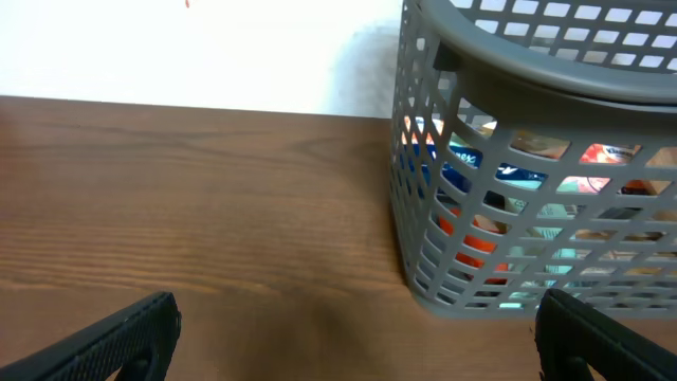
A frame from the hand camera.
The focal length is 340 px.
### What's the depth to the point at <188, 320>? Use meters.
I'd estimate 0.093 meters.

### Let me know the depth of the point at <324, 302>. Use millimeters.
The camera is 352 millimeters from the point at <324, 302>.

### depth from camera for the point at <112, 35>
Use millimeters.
Its depth is about 514 millimeters.

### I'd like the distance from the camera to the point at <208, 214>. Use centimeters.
Close to 42.0 centimeters.

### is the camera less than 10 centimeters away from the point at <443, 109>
nope

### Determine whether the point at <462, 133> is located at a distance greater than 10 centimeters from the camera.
yep

